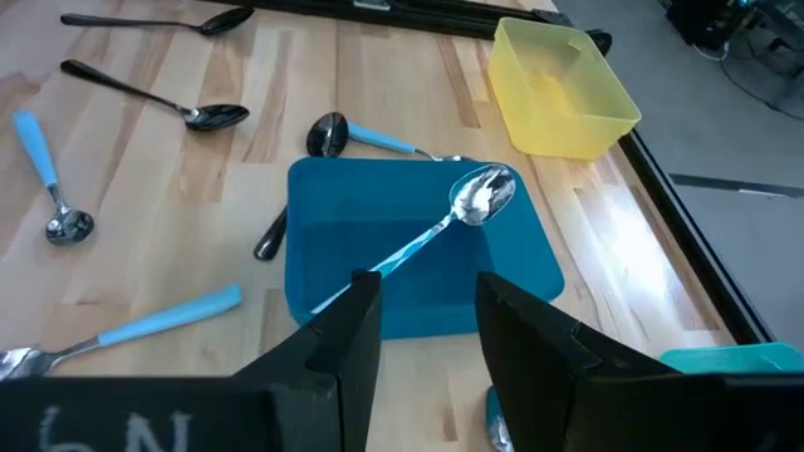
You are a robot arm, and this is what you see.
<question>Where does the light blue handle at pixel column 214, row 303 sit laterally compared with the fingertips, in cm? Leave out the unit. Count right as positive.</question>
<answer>-13.9</answer>
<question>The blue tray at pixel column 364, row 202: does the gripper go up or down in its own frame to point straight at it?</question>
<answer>down</answer>
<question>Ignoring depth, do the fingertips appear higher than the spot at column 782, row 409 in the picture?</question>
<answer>yes</answer>
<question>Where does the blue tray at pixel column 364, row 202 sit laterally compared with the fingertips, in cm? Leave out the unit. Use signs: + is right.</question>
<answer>-4.0</answer>
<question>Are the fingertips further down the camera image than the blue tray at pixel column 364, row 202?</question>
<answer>yes</answer>
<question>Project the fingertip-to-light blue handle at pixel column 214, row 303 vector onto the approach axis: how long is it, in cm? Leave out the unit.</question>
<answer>14.8</answer>
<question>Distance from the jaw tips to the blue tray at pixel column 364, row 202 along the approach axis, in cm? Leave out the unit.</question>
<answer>23.1</answer>
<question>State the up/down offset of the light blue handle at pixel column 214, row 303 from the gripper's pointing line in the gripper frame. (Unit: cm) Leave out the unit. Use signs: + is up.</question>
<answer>-9.4</answer>
